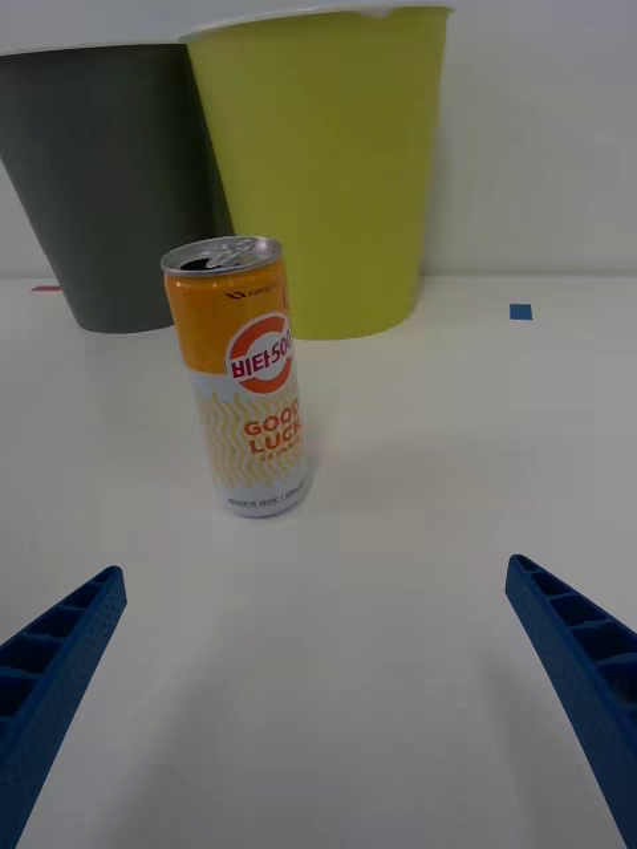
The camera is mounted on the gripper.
1. Check whether the width of the can at (231, 313) is under 2 centimetres.
No
2. What's your best estimate of how long the can at (231, 313) is?
13.5 centimetres
3. Estimate depth: the can at (231, 313).
20.8 centimetres
